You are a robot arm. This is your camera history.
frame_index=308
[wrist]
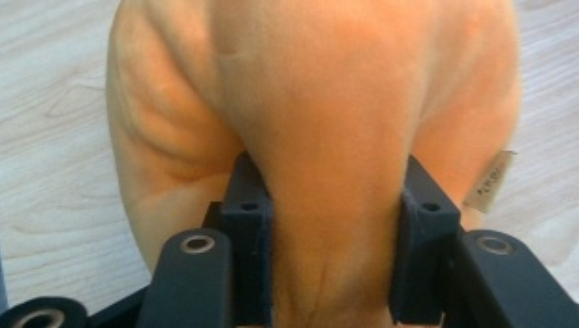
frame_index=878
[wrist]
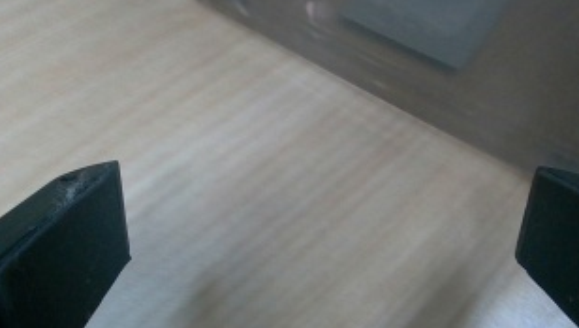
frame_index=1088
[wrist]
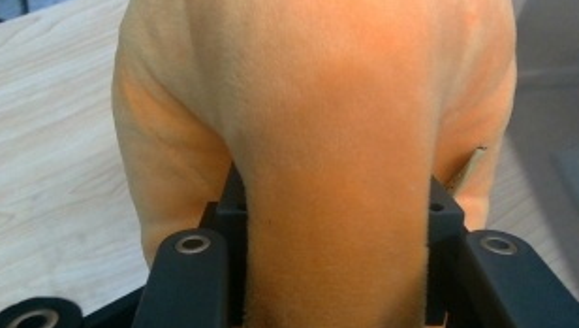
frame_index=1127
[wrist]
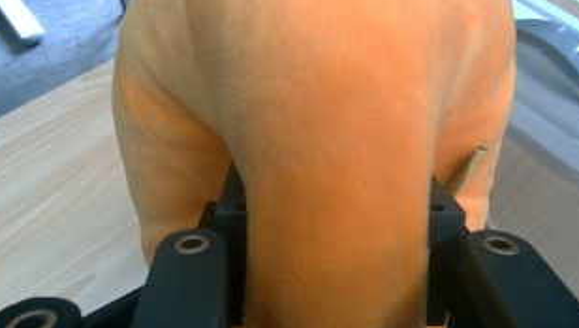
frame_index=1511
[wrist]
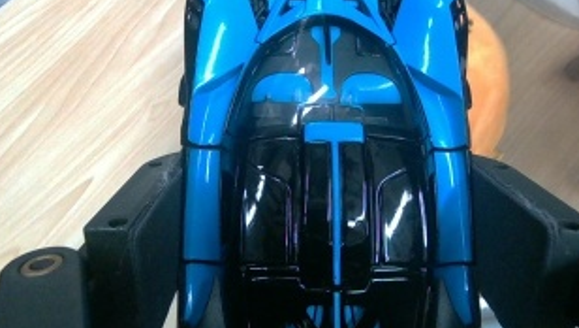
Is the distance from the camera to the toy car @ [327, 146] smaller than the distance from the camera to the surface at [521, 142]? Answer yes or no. yes
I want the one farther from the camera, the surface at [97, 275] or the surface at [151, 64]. surface at [151, 64]
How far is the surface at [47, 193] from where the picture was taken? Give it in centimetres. 31.0
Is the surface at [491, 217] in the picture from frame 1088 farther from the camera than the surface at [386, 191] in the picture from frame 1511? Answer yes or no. yes
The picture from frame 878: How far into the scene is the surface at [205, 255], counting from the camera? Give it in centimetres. 12.0
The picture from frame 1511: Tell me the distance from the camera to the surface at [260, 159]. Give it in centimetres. 7.6
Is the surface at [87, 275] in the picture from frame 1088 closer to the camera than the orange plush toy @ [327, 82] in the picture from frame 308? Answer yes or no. no
